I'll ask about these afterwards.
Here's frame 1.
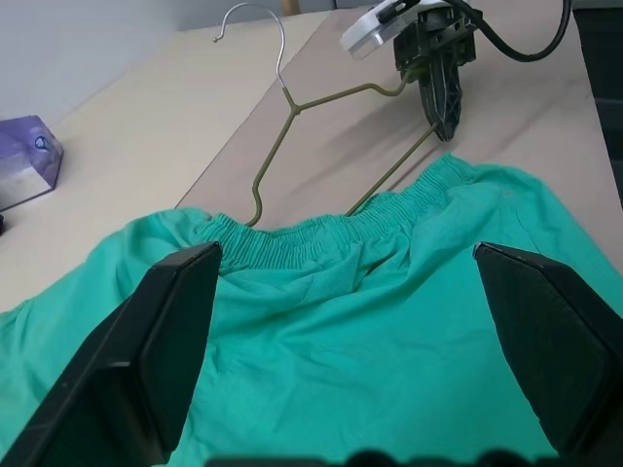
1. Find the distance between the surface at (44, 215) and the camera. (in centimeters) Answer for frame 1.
44 centimetres
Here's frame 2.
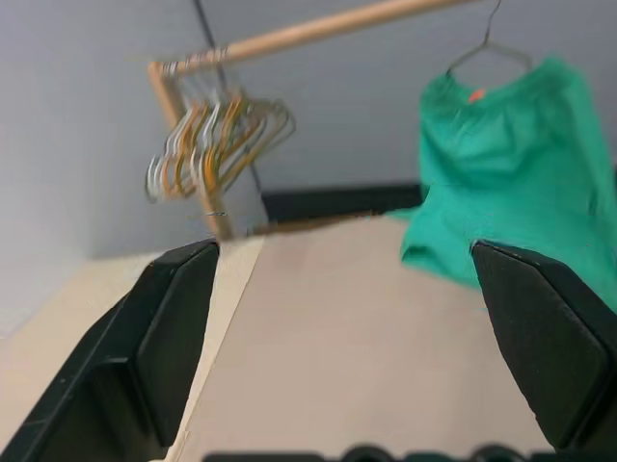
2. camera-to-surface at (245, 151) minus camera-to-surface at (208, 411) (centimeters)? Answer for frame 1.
20 centimetres
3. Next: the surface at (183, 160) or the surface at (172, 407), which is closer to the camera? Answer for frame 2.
The surface at (172, 407)
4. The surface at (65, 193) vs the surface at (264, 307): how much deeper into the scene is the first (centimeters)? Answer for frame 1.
22 centimetres
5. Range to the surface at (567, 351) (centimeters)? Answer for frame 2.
7 centimetres
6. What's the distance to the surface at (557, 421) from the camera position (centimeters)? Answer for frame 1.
7 centimetres
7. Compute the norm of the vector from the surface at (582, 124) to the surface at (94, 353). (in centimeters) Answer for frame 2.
49 centimetres
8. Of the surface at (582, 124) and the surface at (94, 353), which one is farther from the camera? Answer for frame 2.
The surface at (582, 124)
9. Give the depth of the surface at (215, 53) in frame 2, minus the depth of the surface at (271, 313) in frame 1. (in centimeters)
32 centimetres
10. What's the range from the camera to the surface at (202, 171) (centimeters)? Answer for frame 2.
54 centimetres
